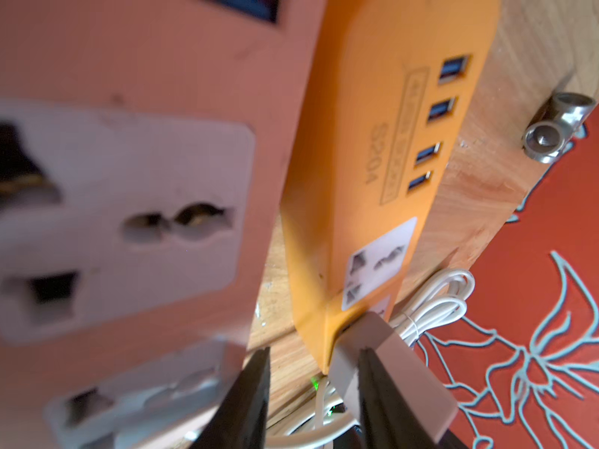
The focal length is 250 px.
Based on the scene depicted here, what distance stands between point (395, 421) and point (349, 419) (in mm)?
121

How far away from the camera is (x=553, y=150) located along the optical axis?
195 millimetres

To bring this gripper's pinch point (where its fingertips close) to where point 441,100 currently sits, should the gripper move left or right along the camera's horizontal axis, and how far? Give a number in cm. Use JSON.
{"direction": "right", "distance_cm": 3.2}

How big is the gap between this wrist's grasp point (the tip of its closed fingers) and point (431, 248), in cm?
18.2

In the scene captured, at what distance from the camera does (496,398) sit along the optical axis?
43.5cm

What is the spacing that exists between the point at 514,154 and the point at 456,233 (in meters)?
0.083

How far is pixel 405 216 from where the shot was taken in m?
0.087

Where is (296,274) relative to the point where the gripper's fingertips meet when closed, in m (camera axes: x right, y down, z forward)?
(-0.005, -0.029, 0.004)

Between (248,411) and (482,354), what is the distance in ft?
1.767

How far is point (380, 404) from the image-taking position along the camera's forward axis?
0.225 feet

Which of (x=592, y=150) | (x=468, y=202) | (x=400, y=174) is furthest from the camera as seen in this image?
(x=592, y=150)

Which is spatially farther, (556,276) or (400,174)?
(556,276)

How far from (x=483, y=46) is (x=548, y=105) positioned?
0.208 m

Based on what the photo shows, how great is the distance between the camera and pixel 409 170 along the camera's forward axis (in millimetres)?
72

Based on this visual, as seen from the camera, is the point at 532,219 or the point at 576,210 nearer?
the point at 576,210

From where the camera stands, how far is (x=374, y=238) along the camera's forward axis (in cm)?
8.3

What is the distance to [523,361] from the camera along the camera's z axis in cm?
40.2

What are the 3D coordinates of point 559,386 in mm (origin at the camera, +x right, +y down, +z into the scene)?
(392, 229, 369)

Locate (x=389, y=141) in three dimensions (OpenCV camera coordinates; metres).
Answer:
(0.022, -0.019, 0.060)

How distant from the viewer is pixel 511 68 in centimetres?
13.3

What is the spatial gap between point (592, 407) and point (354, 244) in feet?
1.742

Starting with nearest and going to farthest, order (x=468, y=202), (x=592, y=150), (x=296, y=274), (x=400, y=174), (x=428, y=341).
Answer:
(x=400, y=174) → (x=296, y=274) → (x=468, y=202) → (x=592, y=150) → (x=428, y=341)

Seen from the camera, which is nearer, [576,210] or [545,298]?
[576,210]

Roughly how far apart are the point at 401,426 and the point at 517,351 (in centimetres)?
50.5

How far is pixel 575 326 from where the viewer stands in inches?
13.82

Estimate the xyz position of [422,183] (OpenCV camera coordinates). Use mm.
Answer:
(42, -13, 83)

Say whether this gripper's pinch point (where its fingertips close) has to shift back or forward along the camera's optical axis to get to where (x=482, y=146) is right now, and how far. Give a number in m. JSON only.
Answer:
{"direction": "forward", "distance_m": 0.071}
